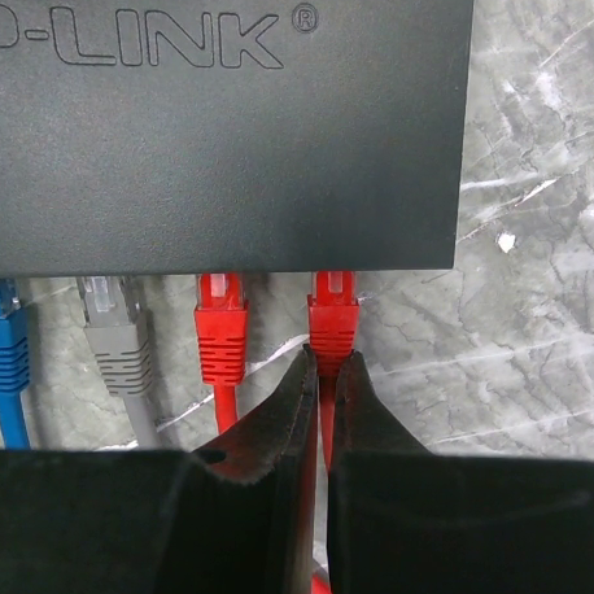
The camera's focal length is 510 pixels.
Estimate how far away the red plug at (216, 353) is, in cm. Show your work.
Physical span ≈ 1.2 cm
Opposite edges: (200, 353), (245, 353)
Apparent span = 245 − 200 = 45 px
Distance = focal length × physical span ÷ apparent span = 510 × 1.2 ÷ 45 = 13.6 cm
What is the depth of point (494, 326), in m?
0.160
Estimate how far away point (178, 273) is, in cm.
11.7
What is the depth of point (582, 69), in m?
0.139
